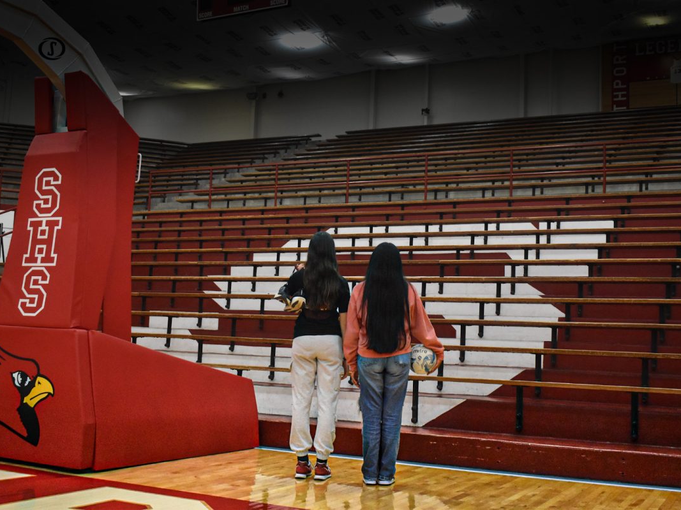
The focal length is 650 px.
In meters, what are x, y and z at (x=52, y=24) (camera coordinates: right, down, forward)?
(-1.71, -1.37, 3.90)

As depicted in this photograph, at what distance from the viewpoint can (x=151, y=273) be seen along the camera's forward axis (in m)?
6.92

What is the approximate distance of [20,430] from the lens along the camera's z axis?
126 inches

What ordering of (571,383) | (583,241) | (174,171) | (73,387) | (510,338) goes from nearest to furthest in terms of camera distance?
1. (73,387)
2. (571,383)
3. (510,338)
4. (583,241)
5. (174,171)

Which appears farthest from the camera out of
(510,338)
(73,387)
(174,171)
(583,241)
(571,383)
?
(174,171)

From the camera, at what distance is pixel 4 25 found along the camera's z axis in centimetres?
371

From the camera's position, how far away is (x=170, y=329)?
5.60 meters

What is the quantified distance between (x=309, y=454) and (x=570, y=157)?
6787 millimetres

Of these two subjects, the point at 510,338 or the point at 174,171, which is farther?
the point at 174,171

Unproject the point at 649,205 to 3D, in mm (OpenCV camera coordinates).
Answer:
(2956, -473, 6233)

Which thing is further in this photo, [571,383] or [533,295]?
[533,295]

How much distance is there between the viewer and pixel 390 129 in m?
13.2

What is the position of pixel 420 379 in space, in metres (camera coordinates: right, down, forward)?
(0.49, 0.77, 4.02)

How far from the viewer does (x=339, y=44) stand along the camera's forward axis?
1294 cm

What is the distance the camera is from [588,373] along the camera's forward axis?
415 cm

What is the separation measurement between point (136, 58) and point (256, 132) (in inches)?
125

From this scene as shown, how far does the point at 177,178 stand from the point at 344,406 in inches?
343

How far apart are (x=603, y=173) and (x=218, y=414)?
527cm

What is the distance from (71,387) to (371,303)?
58.0 inches

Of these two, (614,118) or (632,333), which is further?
(614,118)

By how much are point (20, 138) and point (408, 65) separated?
821 cm

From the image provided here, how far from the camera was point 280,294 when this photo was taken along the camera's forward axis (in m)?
3.30

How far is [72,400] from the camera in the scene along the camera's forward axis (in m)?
3.08
